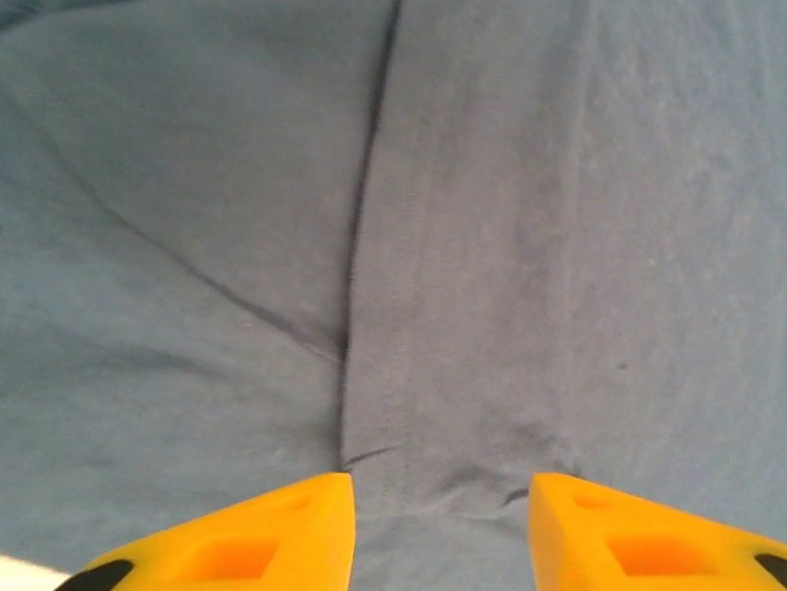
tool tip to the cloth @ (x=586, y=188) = 0.124 m.
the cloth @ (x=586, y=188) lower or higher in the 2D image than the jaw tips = Higher.
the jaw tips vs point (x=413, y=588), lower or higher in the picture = Higher.
